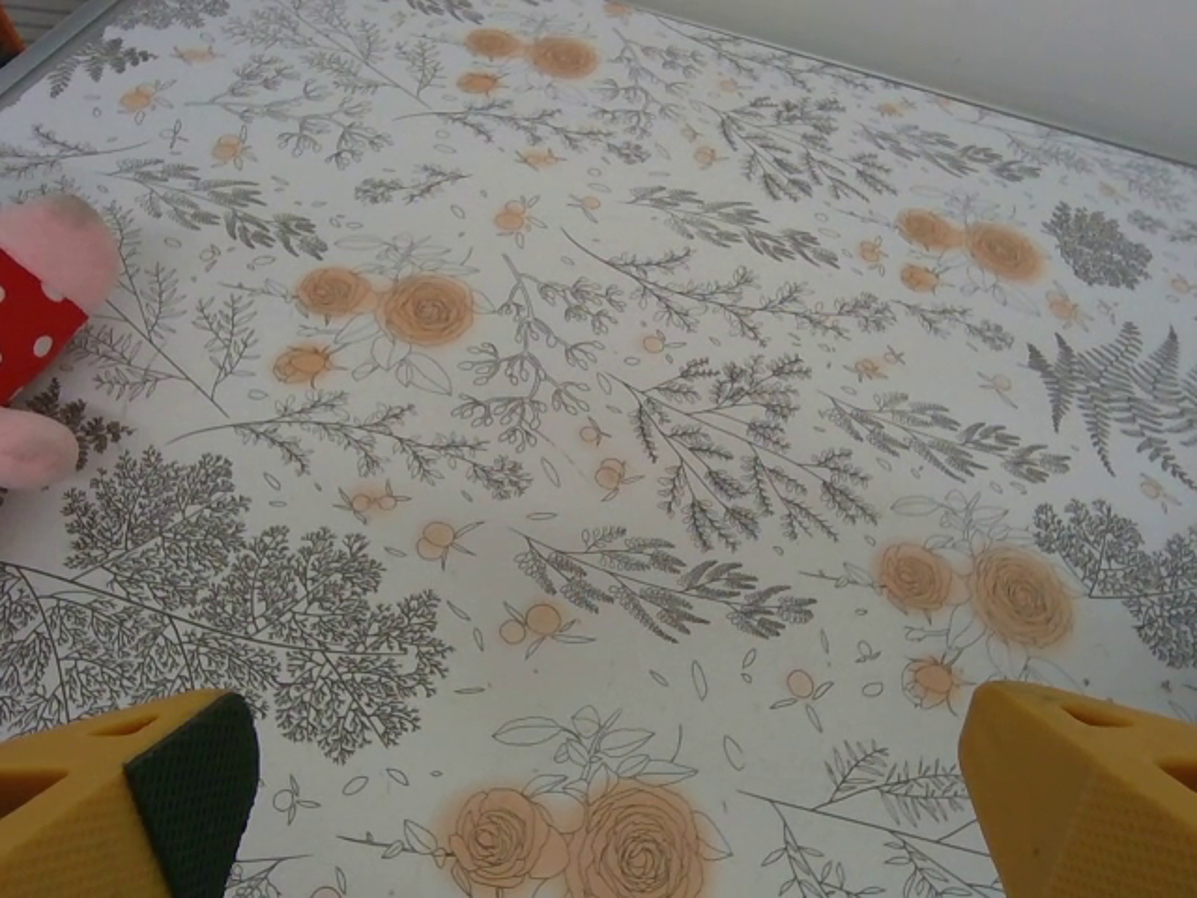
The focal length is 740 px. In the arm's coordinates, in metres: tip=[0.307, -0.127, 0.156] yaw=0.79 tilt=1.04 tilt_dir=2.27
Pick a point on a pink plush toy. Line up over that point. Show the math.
Pink plush toy: pixel (60, 260)
Where the gripper would land: (530, 845)
Error right in the picture ~ -0.171 m
Error up in the picture ~ 0.168 m
Picture right, in the arm's axes = (cos(yaw), sin(yaw)) = (cos(0.79), sin(0.79)) = (0.704, 0.710)
Picture up, in the arm's axes = (-sin(yaw), cos(yaw)) = (-0.710, 0.704)
Move = error right * picture right + error up * picture up = -0.171 * (0.704, 0.710) + 0.168 * (-0.710, 0.704) = (-0.240, -0.003) m
New position = tip + move = (0.307, -0.127) + (-0.240, -0.003) = (0.067, -0.130) m
Length of the move = sqrt((-0.240)**2 + (-0.003)**2) = 0.240 m
Lined up before moving (within 0.02 m)? 0.240 >= 0.02, so no
